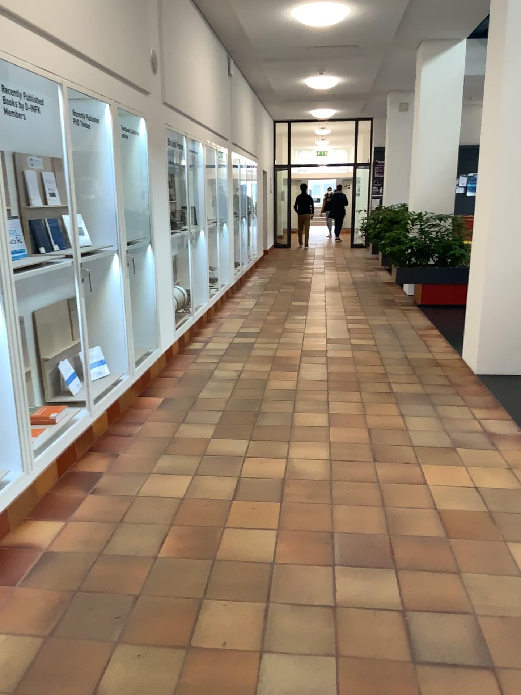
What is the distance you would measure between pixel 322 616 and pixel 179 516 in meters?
0.94

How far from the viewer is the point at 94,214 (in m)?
4.10

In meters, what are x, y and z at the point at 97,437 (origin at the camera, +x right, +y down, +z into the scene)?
(-1.03, 0.62, 3.68)

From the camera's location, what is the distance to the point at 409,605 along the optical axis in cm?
216

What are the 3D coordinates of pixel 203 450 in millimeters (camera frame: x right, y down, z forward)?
(-343, 679, 3535)

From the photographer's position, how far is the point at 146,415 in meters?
4.09

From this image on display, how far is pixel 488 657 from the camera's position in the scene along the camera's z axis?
192 centimetres

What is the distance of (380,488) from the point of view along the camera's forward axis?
3023 millimetres

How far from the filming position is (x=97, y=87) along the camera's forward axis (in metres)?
3.61

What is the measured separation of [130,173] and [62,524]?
2.93 meters

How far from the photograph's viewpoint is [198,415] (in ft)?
13.5

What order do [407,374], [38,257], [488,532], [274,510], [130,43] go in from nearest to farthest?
1. [488,532]
2. [274,510]
3. [38,257]
4. [130,43]
5. [407,374]

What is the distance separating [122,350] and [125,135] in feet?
5.52

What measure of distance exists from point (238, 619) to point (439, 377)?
10.5 feet

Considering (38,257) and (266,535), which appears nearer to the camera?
(266,535)

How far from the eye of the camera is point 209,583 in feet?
7.54

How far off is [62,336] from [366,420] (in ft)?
6.94

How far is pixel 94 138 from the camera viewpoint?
4.01 metres

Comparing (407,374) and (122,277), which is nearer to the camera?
(122,277)

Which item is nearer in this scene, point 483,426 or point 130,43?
point 483,426

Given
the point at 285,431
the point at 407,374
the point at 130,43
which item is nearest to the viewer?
the point at 285,431

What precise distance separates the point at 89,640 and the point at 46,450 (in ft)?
4.43

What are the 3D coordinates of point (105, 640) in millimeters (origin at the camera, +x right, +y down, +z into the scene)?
(-536, 1050, 2012)
